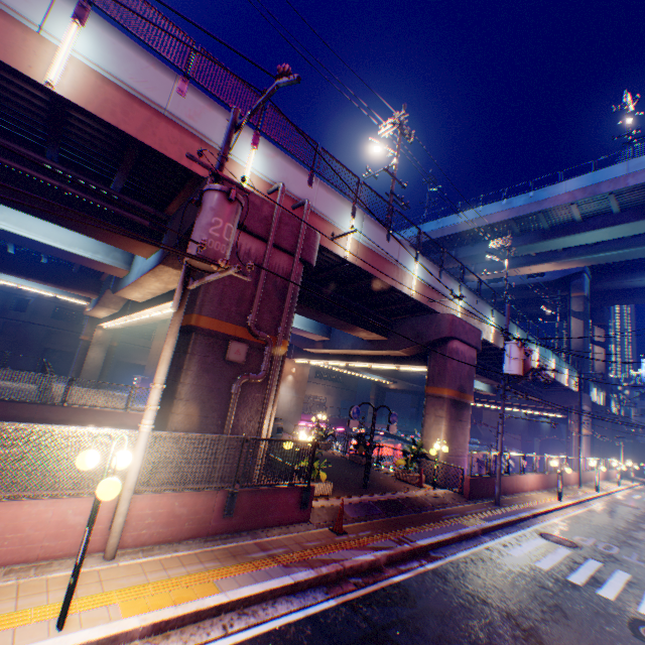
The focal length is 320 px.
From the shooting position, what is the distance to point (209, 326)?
9008 millimetres

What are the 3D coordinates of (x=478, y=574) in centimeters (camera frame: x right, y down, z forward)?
(403, 653, 834)

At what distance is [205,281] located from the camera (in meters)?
6.16

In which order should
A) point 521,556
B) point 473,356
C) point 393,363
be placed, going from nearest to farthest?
point 521,556 → point 473,356 → point 393,363

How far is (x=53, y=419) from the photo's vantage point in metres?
13.8

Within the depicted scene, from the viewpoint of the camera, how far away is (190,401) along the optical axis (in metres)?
8.64

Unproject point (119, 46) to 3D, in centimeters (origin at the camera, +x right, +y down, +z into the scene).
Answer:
(-536, -728, 852)

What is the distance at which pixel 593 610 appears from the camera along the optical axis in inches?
300

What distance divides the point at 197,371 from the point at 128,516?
3519 millimetres

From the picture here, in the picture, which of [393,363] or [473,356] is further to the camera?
[393,363]

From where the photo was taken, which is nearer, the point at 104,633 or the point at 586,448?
the point at 104,633

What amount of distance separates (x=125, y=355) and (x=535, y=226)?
2073 inches

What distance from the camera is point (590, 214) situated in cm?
3075

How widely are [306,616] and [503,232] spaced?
3979 centimetres

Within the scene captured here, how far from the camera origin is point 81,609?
181 inches

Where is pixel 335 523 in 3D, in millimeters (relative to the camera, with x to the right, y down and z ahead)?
(367, 5864, 9406)

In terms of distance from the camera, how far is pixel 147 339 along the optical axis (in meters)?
46.3

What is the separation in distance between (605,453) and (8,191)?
65.3 meters

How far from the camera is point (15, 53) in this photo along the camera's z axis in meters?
7.19

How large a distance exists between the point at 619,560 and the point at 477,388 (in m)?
31.4

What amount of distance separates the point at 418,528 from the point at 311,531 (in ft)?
12.7

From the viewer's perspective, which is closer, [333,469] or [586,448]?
[333,469]

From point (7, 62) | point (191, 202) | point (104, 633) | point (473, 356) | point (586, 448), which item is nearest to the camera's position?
point (104, 633)
